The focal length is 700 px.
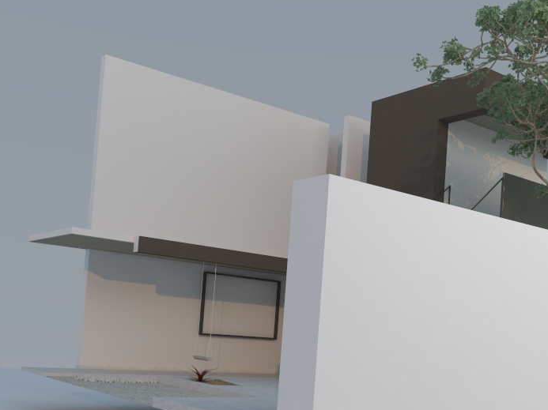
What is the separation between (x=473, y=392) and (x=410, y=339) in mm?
1113

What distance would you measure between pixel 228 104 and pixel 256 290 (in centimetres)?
392

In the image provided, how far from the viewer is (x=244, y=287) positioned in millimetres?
14644

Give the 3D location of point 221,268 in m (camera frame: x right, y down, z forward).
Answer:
(-1.09, 1.31, 14.35)

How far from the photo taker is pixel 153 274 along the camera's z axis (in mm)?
13373

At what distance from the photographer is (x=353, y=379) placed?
6.02 metres

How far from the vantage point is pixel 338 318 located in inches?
236

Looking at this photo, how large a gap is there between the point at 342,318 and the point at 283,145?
995 centimetres

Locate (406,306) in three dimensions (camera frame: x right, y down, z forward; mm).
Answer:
(1238, 951, 6519)

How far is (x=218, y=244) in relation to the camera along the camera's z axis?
14.4 m

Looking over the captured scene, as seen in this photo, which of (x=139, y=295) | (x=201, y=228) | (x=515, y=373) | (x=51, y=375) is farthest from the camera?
(x=201, y=228)

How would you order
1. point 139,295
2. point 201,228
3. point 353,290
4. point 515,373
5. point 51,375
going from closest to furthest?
point 353,290 → point 515,373 → point 51,375 → point 139,295 → point 201,228

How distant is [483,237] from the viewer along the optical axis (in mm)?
7324

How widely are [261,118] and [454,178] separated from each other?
4.34 m

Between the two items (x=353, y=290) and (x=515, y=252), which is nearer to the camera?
(x=353, y=290)

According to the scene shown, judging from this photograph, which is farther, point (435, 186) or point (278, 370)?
point (278, 370)

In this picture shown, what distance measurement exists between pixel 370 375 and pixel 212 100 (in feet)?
31.1

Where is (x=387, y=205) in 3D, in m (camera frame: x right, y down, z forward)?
(1.03, 0.01, 6.48)

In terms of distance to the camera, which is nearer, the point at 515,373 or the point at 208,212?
the point at 515,373

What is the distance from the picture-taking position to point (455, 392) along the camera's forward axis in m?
6.86

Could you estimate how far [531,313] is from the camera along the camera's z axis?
776cm

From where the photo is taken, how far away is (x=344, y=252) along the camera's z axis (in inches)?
240

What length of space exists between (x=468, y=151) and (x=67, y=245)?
778cm
